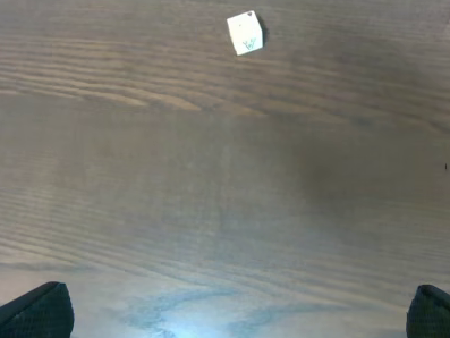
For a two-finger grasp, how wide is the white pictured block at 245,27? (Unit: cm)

3.4

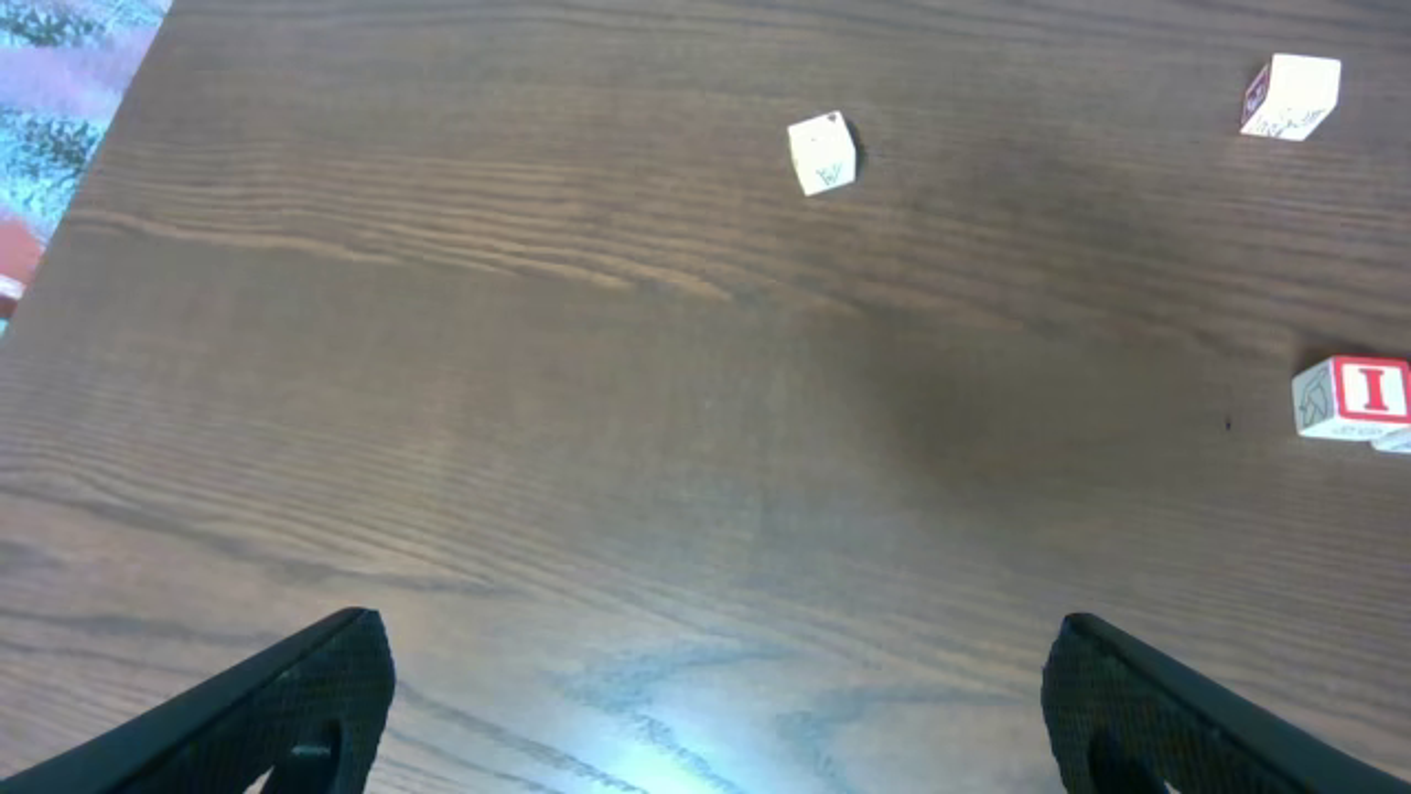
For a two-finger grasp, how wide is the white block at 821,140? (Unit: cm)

3.4

